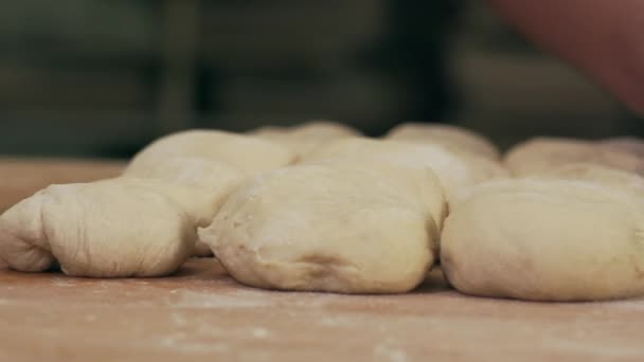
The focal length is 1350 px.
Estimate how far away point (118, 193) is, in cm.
84.1
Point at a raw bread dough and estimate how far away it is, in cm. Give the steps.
Location: (326, 230)
Endpoints: (199, 232), (436, 230)
Size in the image = √((436 - 199)² + (232 - 230)²) = 237 px
Physical size ≈ 14.0 cm
Depth = focal length · physical size / size in the image = 1350 · 14.0 / 237 = 79.7 cm
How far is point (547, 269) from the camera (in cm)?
77.1
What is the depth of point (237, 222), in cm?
81.7
